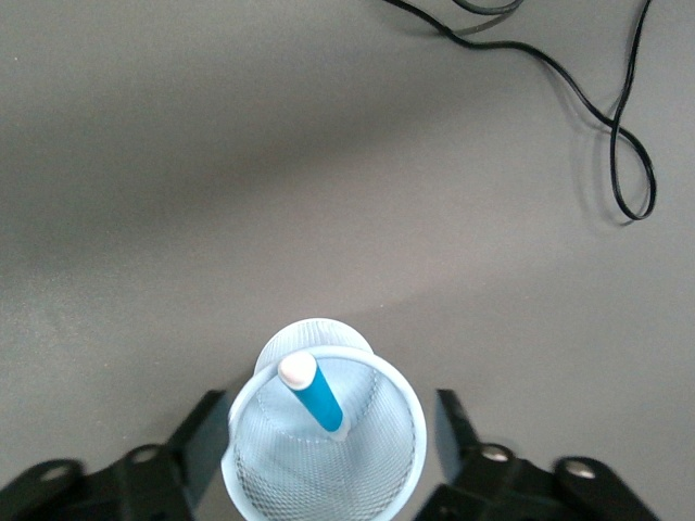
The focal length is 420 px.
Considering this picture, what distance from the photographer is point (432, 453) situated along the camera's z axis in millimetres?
291

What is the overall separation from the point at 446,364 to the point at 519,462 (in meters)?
0.189

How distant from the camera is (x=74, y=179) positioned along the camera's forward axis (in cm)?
25.4

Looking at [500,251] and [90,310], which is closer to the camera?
[90,310]

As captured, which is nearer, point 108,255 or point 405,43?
point 108,255

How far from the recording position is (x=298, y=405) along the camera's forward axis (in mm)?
261

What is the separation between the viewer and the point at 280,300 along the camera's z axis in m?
0.273

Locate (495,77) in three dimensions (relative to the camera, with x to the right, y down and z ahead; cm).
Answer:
(10.4, -13.2, 29.8)

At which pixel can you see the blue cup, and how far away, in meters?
(369, 478), 0.215 meters

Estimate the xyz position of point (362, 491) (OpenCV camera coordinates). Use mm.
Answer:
(6, 115, 209)

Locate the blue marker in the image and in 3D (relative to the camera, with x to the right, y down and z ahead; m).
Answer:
(316, 396), at (-0.014, 0.056, 0.175)

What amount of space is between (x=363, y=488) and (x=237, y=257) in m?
0.153

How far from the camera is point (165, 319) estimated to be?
0.861 ft

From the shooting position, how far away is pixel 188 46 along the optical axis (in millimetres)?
265

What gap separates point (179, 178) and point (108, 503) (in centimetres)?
20.3

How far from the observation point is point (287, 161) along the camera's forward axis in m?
0.274

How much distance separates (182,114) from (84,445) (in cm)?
21.4

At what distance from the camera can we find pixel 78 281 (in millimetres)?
254
